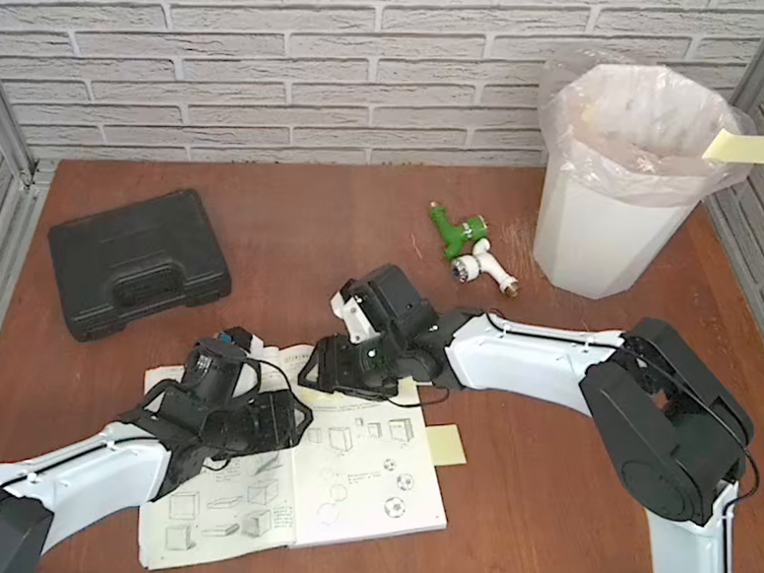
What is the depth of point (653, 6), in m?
1.03
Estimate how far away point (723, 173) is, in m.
0.85
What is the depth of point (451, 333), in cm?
71.1
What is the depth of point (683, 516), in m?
0.52
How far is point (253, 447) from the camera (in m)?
0.81
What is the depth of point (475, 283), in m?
1.08
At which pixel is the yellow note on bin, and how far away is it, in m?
(730, 148), 0.883 m
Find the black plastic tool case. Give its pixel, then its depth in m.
(113, 267), 1.023 m
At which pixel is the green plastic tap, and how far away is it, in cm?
(458, 239), 111.3 cm
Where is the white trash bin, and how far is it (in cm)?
(616, 181), 84.5 cm
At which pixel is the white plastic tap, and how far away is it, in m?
(466, 268), 1.052 m
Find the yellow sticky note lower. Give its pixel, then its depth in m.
(445, 442), 0.909 m
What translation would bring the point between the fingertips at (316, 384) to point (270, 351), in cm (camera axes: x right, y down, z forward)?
-6.4, -3.6, 4.1
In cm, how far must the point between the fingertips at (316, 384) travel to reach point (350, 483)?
13.3
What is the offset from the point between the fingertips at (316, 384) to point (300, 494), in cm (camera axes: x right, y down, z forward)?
-1.8, 11.9, -7.2
